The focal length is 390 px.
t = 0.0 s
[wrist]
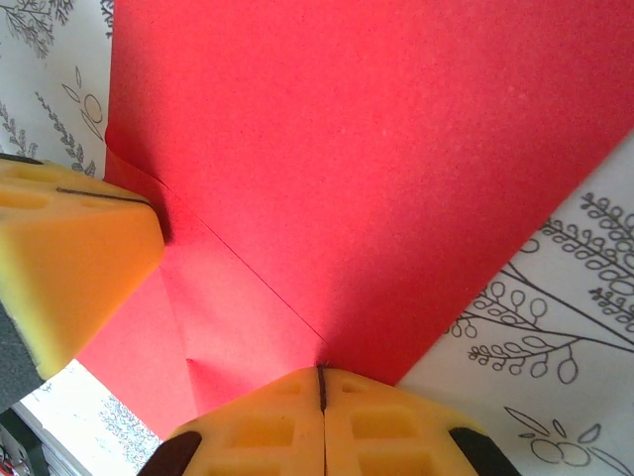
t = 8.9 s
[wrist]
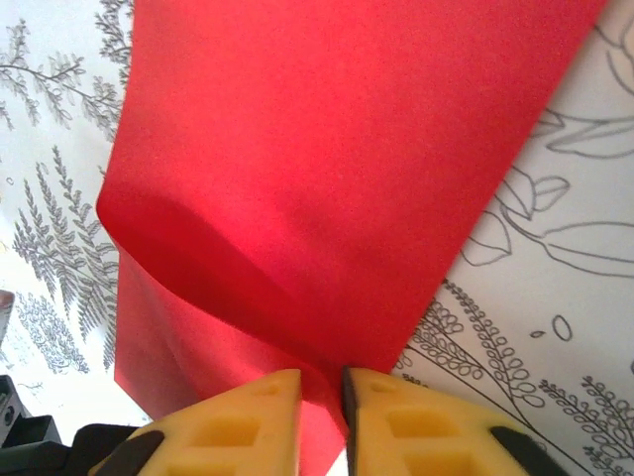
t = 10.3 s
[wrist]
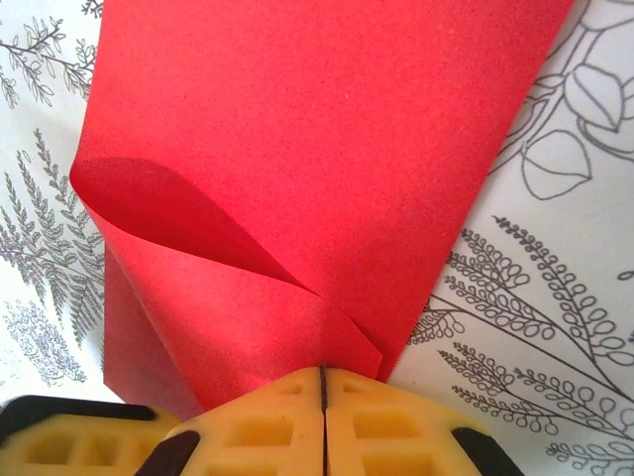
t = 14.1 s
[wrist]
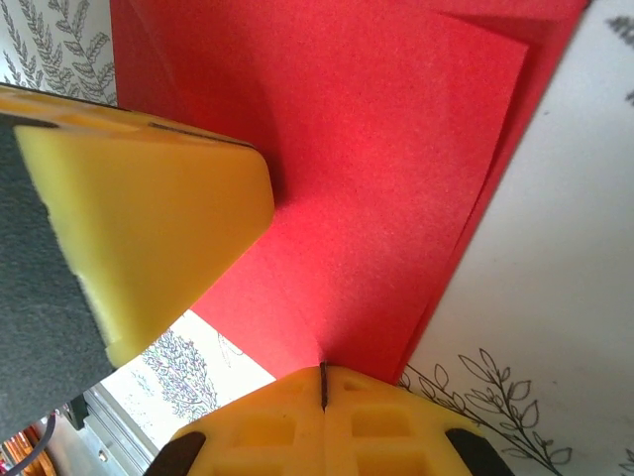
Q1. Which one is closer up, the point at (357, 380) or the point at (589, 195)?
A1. the point at (589, 195)

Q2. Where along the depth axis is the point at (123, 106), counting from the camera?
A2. 10.4 centimeters

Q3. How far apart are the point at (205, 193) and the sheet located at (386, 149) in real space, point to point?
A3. 3.0 centimeters

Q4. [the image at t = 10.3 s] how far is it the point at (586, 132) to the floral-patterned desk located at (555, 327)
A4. 3.1 centimeters

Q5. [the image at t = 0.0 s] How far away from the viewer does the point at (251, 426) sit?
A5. 7.0 centimeters

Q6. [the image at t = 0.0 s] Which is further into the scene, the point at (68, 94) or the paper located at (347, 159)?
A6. the point at (68, 94)

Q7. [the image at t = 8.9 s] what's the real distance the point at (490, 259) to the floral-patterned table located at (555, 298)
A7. 1.1 centimeters

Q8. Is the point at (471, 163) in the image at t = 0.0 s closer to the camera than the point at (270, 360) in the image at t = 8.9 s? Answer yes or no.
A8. yes

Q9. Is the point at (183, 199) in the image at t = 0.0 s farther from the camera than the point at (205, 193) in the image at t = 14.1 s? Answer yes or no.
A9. yes

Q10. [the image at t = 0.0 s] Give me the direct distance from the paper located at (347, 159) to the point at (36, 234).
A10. 5.8 centimeters

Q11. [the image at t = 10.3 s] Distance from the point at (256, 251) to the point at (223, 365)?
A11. 3.2 centimeters

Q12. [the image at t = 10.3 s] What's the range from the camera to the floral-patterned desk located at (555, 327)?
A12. 6.2 centimeters

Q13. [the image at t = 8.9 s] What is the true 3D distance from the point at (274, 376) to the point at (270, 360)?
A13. 1.4 centimeters

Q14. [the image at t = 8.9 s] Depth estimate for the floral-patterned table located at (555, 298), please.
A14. 6.3 centimeters

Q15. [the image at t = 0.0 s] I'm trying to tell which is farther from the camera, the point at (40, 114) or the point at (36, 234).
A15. the point at (40, 114)

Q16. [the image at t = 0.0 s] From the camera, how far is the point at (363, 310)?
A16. 7.8 centimeters

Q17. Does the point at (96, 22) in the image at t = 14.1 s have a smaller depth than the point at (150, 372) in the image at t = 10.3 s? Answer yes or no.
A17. yes

